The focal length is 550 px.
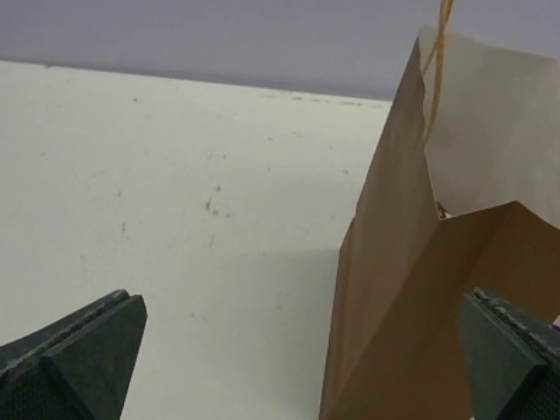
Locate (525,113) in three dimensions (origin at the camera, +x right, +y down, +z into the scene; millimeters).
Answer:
(204, -81, 446)

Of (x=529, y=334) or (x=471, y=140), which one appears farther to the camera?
(x=471, y=140)

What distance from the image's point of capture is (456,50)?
0.413 m

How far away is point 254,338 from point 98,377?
0.392 metres

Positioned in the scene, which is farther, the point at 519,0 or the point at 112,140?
the point at 519,0

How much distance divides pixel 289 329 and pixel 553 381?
1.449 ft

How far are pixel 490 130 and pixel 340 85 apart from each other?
0.370 m

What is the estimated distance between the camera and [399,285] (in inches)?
12.59

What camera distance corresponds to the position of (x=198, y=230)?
589 mm

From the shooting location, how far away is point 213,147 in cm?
68.3

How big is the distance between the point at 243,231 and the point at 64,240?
0.178 metres

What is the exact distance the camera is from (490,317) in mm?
120

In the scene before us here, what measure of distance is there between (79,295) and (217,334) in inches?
5.21

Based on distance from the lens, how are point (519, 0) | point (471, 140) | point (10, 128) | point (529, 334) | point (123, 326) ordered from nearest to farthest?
1. point (529, 334)
2. point (123, 326)
3. point (471, 140)
4. point (10, 128)
5. point (519, 0)

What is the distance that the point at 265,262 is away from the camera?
573 millimetres

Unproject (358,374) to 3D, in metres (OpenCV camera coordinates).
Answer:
(0.057, 0.119, 0.389)

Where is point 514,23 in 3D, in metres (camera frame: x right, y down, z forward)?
(0.323, -0.258, 0.744)

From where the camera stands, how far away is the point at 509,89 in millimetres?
435

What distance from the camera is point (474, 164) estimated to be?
48.0 cm

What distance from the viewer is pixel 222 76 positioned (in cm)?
77.7

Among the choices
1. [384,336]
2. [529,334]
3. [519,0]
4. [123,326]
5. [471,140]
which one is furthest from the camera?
[519,0]

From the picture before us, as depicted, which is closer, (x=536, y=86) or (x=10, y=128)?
(x=536, y=86)

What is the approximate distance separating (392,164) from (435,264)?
0.392 feet
